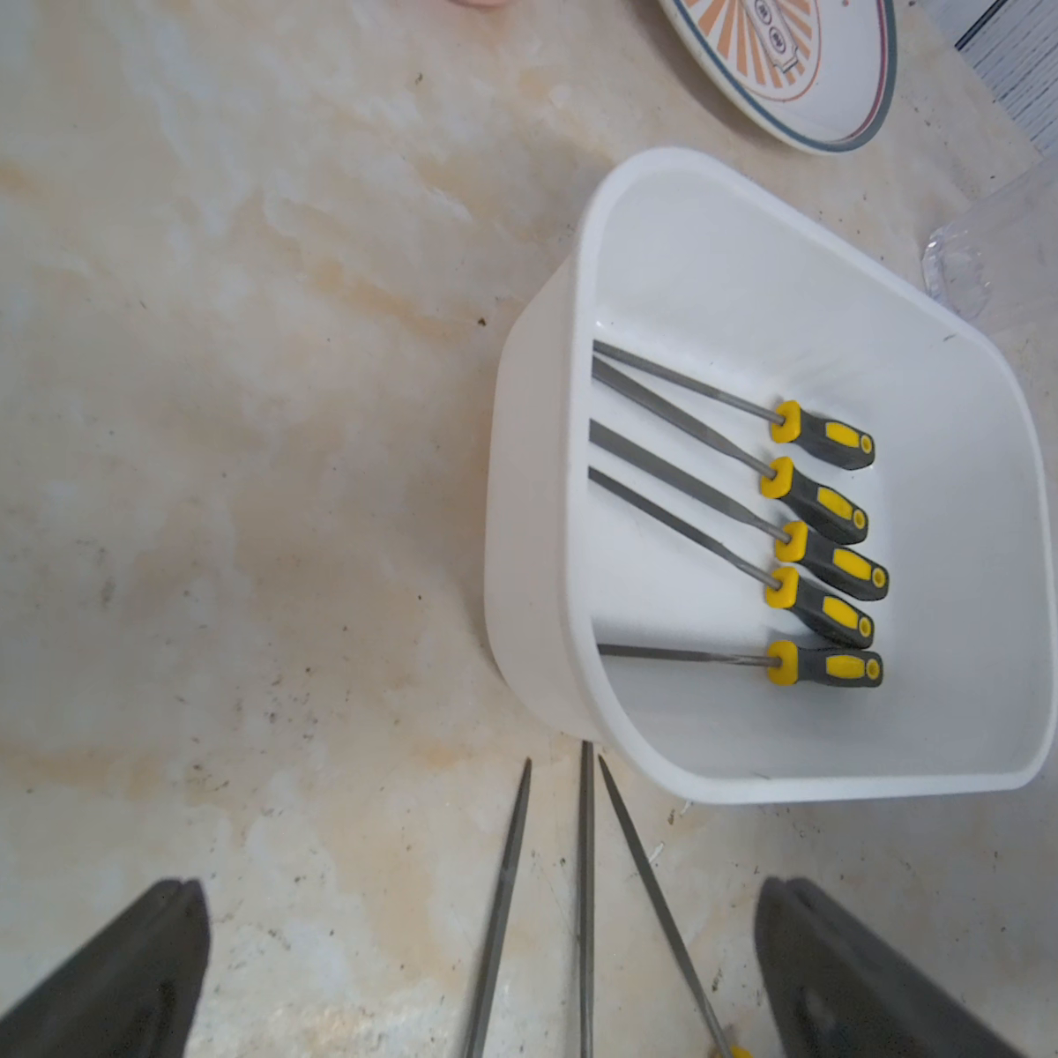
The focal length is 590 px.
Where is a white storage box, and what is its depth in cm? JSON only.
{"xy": [700, 277], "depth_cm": 20.0}
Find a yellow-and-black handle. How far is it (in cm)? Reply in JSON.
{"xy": [829, 438], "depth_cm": 25.8}
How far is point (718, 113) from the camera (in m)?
0.274
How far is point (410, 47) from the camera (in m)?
0.199
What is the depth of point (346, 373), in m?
0.177
